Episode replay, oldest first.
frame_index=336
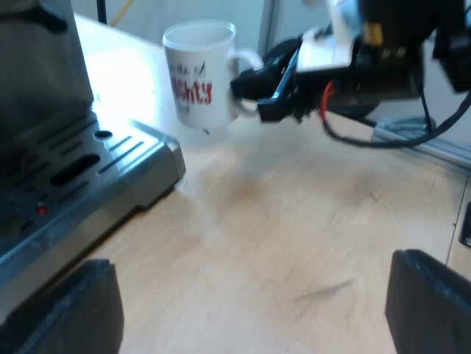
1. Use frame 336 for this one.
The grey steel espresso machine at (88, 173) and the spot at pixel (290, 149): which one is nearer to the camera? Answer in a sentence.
Comparing the grey steel espresso machine at (88, 173) with the spot at pixel (290, 149), the nearer to the camera is the grey steel espresso machine at (88, 173).
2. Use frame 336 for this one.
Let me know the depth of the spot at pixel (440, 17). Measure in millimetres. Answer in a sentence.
Looking through the camera, the spot at pixel (440, 17) is about 340 millimetres away.
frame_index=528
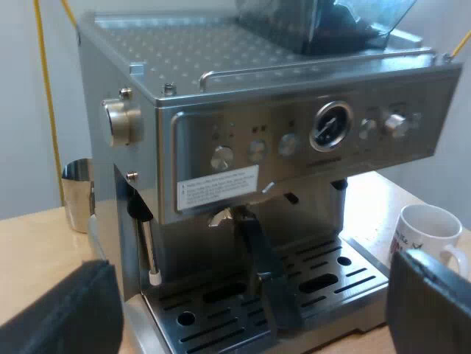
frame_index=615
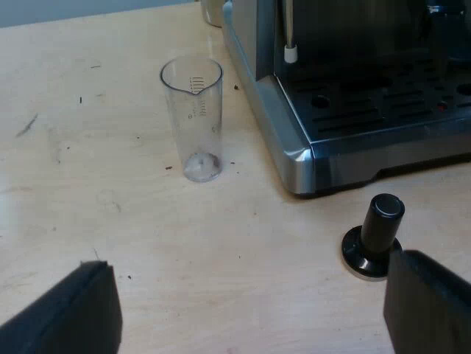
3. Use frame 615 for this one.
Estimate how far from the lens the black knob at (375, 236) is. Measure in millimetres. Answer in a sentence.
Seen from the camera, the black knob at (375, 236) lies at a depth of 343 millimetres.
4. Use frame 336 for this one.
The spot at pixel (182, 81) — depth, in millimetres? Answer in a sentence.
The spot at pixel (182, 81) is at a depth of 475 millimetres.
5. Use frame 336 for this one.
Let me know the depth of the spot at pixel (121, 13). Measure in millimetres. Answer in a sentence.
Relative to the camera, the spot at pixel (121, 13) sits at a depth of 1543 millimetres.
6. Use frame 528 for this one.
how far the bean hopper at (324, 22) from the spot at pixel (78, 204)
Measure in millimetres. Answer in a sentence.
The estimated distance from the spot at pixel (78, 204) to the bean hopper at (324, 22) is 440 millimetres.
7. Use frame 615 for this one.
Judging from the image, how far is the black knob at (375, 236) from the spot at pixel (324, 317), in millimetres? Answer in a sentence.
The actual distance between the black knob at (375, 236) and the spot at pixel (324, 317) is close to 73 millimetres.
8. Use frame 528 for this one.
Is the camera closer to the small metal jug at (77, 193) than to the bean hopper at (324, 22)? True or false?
false
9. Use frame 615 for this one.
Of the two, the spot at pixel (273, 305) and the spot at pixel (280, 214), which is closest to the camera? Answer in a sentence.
The spot at pixel (273, 305) and the spot at pixel (280, 214) differ in depth, and the closer of them is the spot at pixel (273, 305).
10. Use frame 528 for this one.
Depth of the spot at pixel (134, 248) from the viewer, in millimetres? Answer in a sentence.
By my estimate, the spot at pixel (134, 248) is 475 millimetres from the camera.
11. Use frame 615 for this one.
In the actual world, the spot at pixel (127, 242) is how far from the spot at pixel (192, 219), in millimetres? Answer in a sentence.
The actual distance between the spot at pixel (127, 242) and the spot at pixel (192, 219) is close to 59 millimetres.
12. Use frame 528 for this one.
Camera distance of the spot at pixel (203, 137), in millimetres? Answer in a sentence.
Seen from the camera, the spot at pixel (203, 137) lies at a depth of 308 millimetres.
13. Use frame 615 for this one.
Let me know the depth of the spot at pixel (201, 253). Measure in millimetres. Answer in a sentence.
Seen from the camera, the spot at pixel (201, 253) lies at a depth of 383 millimetres.
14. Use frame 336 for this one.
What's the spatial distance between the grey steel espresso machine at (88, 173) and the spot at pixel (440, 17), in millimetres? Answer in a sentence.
The 3D distance between the grey steel espresso machine at (88, 173) and the spot at pixel (440, 17) comes to 324 millimetres.
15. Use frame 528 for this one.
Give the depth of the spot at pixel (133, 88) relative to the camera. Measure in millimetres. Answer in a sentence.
The spot at pixel (133, 88) has a depth from the camera of 322 millimetres.
